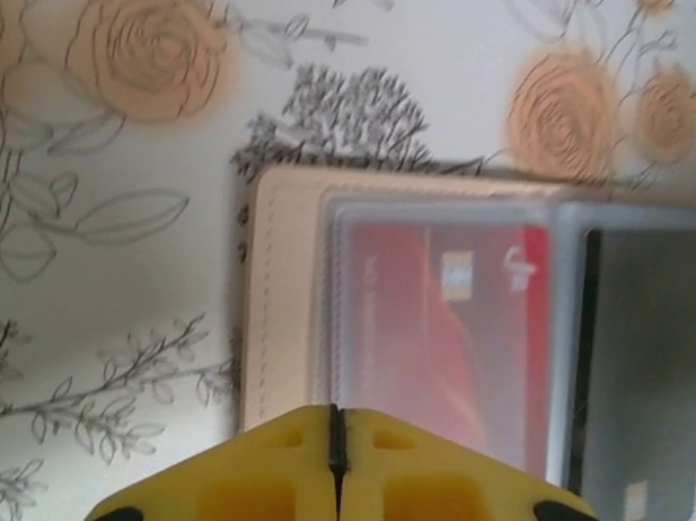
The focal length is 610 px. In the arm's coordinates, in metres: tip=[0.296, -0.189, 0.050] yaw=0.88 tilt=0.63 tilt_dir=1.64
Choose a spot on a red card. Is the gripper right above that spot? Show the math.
Red card: pixel (448, 300)
Where the gripper would land: (256, 379)
Error right in the image ≈ 0.043 m
Error up in the image ≈ 0.014 m
Image right, in the arm's axes = (cos(yaw), sin(yaw)) = (cos(0.88), sin(0.88)) = (0.637, 0.771)
Image up, in the arm's axes = (-sin(yaw), cos(yaw)) = (-0.771, 0.637)
Move = error right × image right + error up × image up = 0.043 × (0.637, 0.771) + 0.014 × (-0.771, 0.637) = (0.017, 0.042) m
New position = tip + move = (0.296, -0.189) + (0.017, 0.042) = (0.313, -0.147) m
Distance to move = √(0.017² + 0.042²) = 0.045 m
Lined up (within 0.02 m)? 0.045 ≥ 0.02, so no
